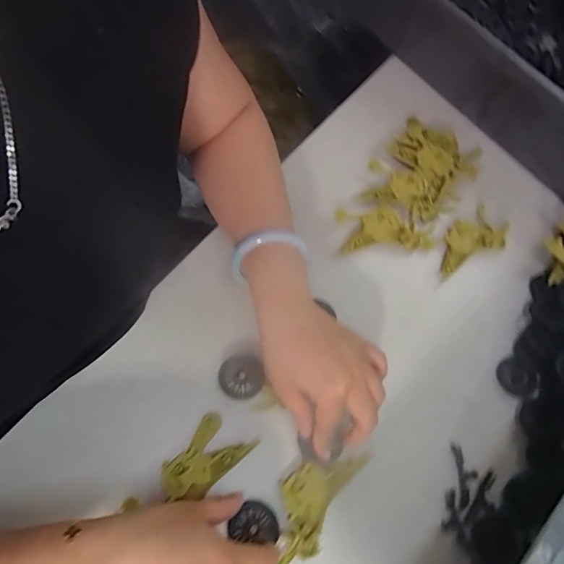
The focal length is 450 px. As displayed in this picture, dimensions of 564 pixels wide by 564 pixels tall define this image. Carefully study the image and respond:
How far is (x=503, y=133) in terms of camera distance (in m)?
0.496

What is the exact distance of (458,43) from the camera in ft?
1.520

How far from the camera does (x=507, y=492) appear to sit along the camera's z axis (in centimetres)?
37.3

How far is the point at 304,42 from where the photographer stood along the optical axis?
784 millimetres

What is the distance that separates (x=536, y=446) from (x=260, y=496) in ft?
0.801

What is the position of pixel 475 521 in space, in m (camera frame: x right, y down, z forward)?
(0.157, 0.195, 0.362)

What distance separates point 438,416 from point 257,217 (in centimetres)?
23.7

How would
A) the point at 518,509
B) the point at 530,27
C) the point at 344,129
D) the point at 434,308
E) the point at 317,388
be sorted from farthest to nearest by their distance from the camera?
the point at 530,27
the point at 344,129
the point at 434,308
the point at 518,509
the point at 317,388

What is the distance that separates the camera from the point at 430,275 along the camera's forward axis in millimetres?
450

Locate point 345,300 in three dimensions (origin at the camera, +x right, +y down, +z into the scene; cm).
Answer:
(6.2, 1.8, 43.4)

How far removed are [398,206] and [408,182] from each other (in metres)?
0.031

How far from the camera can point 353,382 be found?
1.068 ft

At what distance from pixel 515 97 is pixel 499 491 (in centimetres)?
36.9

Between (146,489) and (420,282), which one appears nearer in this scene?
(146,489)

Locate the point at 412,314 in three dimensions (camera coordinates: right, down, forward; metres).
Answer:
(0.126, 0.031, 0.432)

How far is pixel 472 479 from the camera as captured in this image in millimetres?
375

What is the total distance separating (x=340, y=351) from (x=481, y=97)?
1.107 feet

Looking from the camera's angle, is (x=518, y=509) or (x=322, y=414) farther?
(x=518, y=509)

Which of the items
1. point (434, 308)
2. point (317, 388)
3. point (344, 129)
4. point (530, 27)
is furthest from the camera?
point (530, 27)

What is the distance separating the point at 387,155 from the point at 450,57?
12.2cm

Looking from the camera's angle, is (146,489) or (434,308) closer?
(146,489)

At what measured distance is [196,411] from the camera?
1.194 ft

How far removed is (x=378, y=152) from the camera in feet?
1.605
